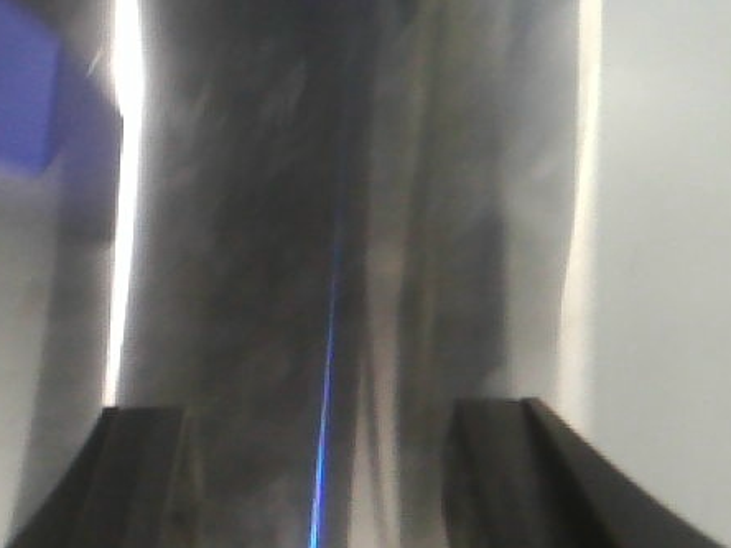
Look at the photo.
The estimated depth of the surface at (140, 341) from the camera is 24 centimetres.
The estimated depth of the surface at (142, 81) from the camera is 25 centimetres.
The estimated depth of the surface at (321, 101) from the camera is 25 centimetres.
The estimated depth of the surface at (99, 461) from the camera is 10 centimetres.
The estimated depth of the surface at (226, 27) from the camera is 25 centimetres.
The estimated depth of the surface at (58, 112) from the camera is 24 centimetres.
